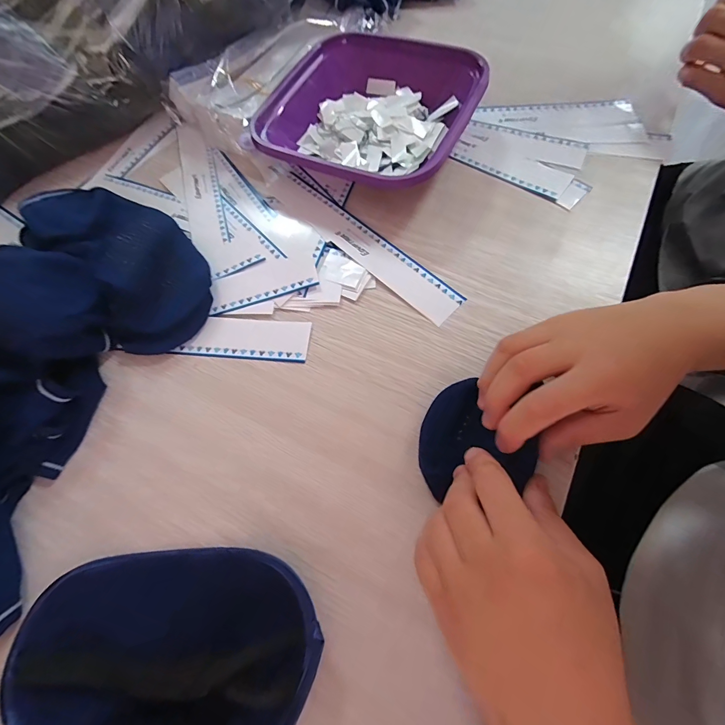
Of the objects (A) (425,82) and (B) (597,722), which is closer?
(B) (597,722)

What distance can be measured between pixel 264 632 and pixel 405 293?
239 mm

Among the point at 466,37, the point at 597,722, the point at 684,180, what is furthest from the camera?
the point at 684,180

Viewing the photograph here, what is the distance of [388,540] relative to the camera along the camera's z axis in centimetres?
21.8

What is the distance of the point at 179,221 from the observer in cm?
33.2

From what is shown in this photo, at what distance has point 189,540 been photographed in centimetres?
22.7

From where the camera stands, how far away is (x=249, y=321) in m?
0.285

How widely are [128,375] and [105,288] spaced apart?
6.9 centimetres

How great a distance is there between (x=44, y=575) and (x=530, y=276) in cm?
40.7

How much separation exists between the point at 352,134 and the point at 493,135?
0.459 feet

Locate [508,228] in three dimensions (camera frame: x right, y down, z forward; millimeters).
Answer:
(126, -116, 301)

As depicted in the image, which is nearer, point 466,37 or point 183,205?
point 183,205

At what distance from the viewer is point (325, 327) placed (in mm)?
279

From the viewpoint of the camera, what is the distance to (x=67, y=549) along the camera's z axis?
0.761 ft

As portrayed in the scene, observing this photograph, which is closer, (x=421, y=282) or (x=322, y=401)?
(x=322, y=401)

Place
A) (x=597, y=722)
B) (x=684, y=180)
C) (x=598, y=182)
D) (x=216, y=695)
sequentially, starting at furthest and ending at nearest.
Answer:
(x=684, y=180)
(x=598, y=182)
(x=216, y=695)
(x=597, y=722)

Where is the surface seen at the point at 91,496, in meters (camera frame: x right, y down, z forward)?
(-0.191, 0.094, 0.244)

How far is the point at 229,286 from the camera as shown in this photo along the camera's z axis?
0.975ft

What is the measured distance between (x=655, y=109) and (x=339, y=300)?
1.197ft

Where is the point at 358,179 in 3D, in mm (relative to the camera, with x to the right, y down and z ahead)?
(-4, -152, 287)

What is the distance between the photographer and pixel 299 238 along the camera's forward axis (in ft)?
1.012

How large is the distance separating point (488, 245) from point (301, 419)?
0.695 ft

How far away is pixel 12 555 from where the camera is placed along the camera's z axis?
0.232m
